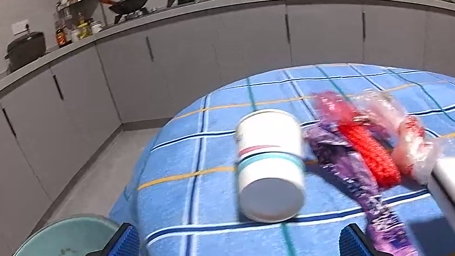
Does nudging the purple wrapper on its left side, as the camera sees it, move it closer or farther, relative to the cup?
farther
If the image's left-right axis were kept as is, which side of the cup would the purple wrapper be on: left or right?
right
